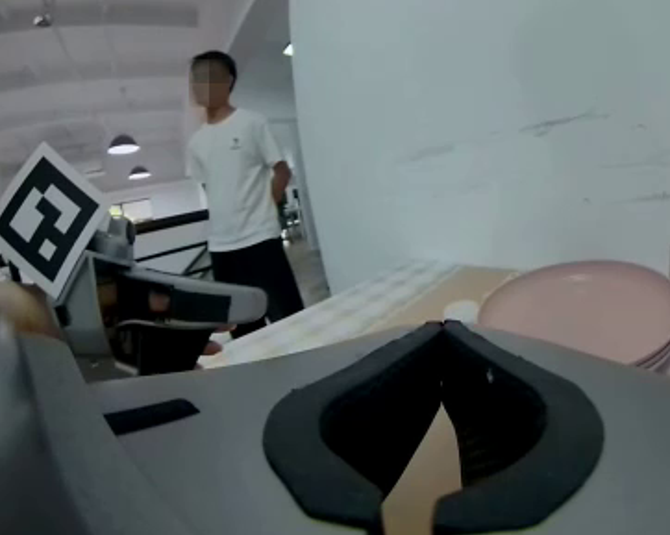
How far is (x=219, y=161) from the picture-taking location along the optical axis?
4.303ft

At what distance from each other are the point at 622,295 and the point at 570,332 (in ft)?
0.298

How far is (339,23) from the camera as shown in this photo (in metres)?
0.719

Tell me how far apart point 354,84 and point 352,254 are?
1.902 feet

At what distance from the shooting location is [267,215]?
140.7 centimetres

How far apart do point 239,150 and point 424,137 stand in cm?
99.2

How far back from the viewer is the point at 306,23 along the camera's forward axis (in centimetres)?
89.0

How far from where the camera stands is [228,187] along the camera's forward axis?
134.2 centimetres

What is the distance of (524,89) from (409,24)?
1.193 ft

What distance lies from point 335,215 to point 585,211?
832 mm

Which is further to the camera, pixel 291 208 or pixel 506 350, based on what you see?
pixel 291 208

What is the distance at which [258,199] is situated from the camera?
1.370m

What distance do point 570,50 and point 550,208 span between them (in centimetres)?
29.1

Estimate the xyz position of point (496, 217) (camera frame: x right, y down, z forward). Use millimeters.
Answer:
(323, -90, 495)

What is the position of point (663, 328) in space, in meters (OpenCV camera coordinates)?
(0.326, 0.099, 0.171)

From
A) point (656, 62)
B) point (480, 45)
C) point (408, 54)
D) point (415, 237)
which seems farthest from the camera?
point (415, 237)

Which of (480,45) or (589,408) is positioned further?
(480,45)

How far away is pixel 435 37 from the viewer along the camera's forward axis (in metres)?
0.456

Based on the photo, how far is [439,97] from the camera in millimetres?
507

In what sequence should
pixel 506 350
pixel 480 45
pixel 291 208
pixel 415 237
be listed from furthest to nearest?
1. pixel 291 208
2. pixel 415 237
3. pixel 480 45
4. pixel 506 350

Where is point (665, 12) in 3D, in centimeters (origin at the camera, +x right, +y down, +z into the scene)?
(44.2, -34.2, 9.1)

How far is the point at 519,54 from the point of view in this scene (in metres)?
0.323

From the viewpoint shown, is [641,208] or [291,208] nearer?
[641,208]
